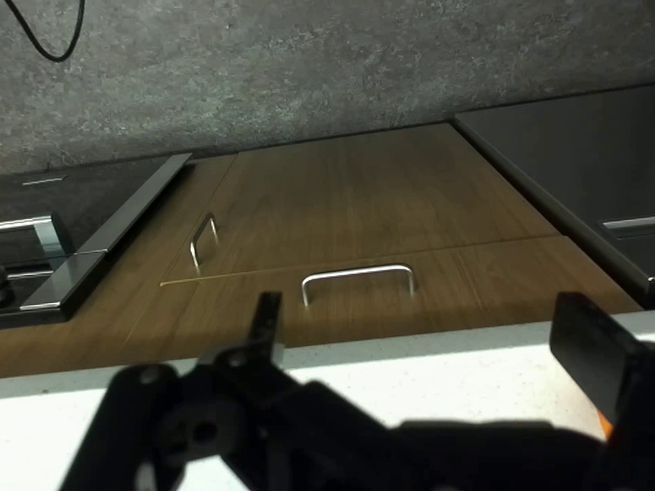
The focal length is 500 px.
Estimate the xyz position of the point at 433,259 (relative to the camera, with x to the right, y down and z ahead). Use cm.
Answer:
(11.1, 1.5, 52.9)

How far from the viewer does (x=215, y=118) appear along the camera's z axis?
118.4 cm

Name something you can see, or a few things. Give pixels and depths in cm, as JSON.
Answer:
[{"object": "drawer", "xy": [492, 279], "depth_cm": 47.8}, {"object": "wooden door", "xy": [348, 198], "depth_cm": 72.4}, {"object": "white counter", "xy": [49, 437], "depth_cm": 40.9}, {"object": "slim silver handle", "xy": [357, 271], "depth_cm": 46.8}, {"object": "dark panel", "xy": [615, 157], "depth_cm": 69.4}, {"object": "oven", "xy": [90, 205], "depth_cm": 79.4}]

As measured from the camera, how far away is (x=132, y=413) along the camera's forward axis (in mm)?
96

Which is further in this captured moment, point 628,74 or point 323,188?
point 628,74

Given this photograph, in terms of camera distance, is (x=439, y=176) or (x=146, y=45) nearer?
(x=439, y=176)

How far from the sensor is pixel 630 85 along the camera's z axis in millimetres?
1169

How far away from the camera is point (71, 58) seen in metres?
1.12

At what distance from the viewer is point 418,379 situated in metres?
0.38

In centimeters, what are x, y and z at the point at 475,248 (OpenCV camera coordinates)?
(15.8, 0.3, 53.9)

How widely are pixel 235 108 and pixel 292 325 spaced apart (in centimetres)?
84.5

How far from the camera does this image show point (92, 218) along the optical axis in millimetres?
734

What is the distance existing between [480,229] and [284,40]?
0.75 meters

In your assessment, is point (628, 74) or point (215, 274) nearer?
point (215, 274)

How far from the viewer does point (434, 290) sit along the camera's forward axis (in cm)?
47.4

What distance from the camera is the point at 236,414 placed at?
11.0 cm

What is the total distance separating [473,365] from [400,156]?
560 mm

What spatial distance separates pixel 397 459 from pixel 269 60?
115.8 centimetres
